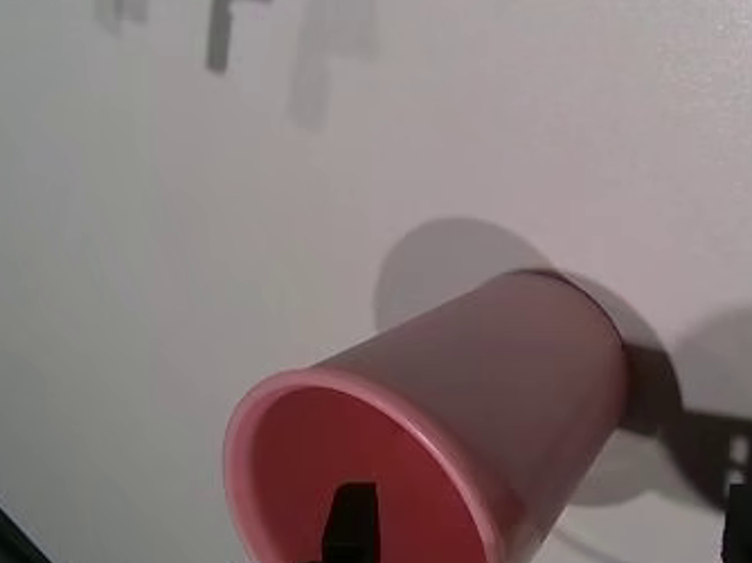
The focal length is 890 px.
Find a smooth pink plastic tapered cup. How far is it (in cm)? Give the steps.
Location: (476, 408)
Edge pixels: (294, 372), (552, 523)
Apparent size = √((552 − 294)² + (523 − 372)²) = 299 px
True size ≈ 5.9 cm
Depth = focal length × true size ÷ apparent size = 890 × 5.9 ÷ 299 = 17.6 cm
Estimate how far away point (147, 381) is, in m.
0.334
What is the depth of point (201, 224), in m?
0.291
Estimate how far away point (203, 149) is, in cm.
27.9
